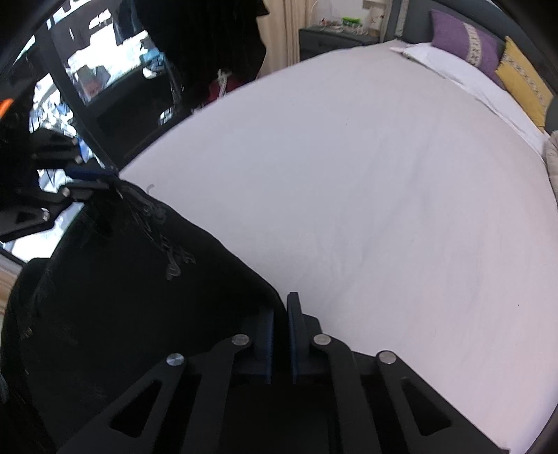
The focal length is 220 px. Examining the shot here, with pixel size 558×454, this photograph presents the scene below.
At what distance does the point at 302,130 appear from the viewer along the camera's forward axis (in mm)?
259

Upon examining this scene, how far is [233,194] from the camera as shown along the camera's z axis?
0.724 ft

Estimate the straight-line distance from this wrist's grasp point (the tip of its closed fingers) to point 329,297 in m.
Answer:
0.061

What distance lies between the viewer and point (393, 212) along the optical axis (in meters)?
0.205

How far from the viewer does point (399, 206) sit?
0.681 ft

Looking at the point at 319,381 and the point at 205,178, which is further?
the point at 205,178

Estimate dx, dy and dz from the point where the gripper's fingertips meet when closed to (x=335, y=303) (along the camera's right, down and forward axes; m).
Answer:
(0.045, 0.014, 0.043)

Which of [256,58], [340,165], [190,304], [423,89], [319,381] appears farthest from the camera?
[256,58]

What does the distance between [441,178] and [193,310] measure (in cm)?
32.7

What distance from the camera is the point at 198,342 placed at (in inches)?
5.87

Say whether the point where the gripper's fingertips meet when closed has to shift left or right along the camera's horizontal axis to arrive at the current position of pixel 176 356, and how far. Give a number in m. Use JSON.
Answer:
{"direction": "left", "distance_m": 0.039}

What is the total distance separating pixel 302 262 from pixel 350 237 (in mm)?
52

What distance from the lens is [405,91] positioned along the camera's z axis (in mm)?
323

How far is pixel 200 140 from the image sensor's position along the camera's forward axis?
26.2 centimetres

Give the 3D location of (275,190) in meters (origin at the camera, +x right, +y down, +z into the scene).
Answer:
(-0.005, -0.054, 0.220)

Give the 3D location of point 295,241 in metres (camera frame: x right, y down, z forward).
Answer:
(0.013, -0.002, 0.196)

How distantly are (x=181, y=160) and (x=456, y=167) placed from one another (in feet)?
1.310

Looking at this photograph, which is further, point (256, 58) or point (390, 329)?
point (256, 58)

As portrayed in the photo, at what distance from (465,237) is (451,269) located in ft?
0.178

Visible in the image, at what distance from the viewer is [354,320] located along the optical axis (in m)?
0.165

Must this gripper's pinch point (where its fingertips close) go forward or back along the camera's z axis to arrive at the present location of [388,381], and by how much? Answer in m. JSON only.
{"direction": "back", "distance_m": 0.075}

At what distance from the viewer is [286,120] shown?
0.270 m

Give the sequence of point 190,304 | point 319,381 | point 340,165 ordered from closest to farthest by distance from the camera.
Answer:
point 319,381, point 190,304, point 340,165

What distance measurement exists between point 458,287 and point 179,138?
0.409m

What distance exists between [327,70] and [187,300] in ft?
1.622

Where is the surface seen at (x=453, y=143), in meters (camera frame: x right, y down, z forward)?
(0.302, -0.174, 0.256)

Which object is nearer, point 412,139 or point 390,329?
point 390,329
